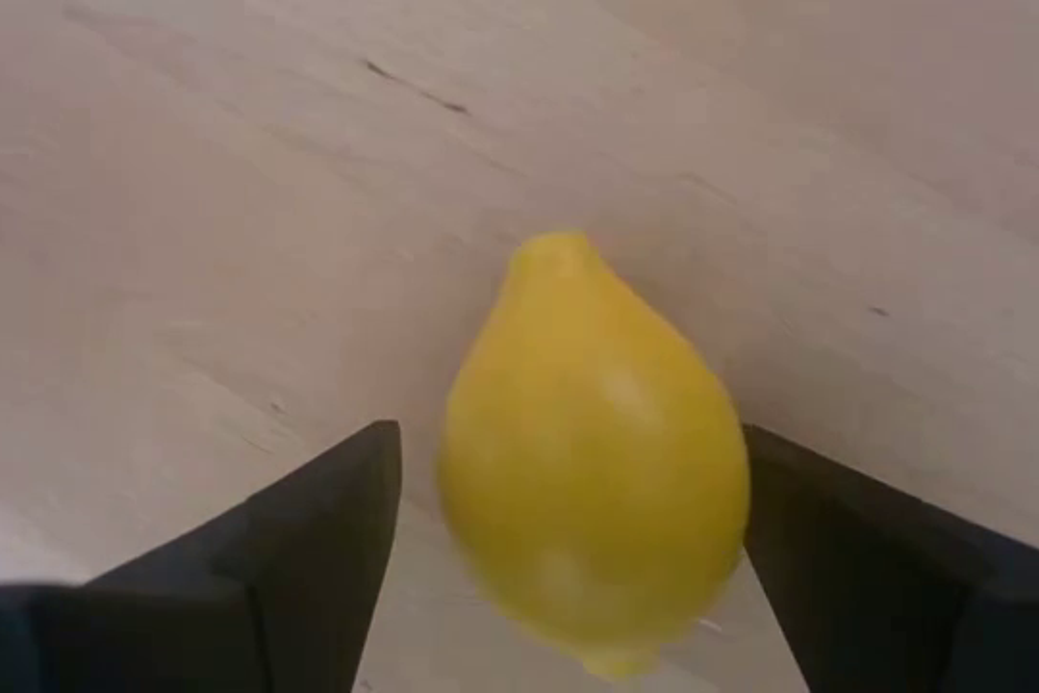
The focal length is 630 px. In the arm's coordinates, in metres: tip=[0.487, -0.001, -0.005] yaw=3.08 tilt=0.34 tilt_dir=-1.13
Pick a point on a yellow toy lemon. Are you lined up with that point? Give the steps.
Yellow toy lemon: at (593, 449)
Spot straight below the gripper: (580, 447)
Offset right in the image: about 0.004 m
Offset up in the image: about 0.007 m
Image right, in the arm's axes = (cos(yaw), sin(yaw)) = (cos(3.08), sin(3.08)) = (-0.998, 0.062)
Image up, in the arm's axes = (-sin(yaw), cos(yaw)) = (-0.062, -0.998)
Move = offset right * image right + offset up * image up = 0.004 * (-0.998, 0.062) + 0.007 * (-0.062, -0.998) = (-0.004, -0.007) m
Target = tip + move = (0.487, -0.001) + (-0.004, -0.007) = (0.483, -0.008) m
Distance to move = sqrt((-0.004)^2 + (-0.007)^2) = 0.008 m
Lined up (within 0.02 m)? 0.008 < 0.02, so yes
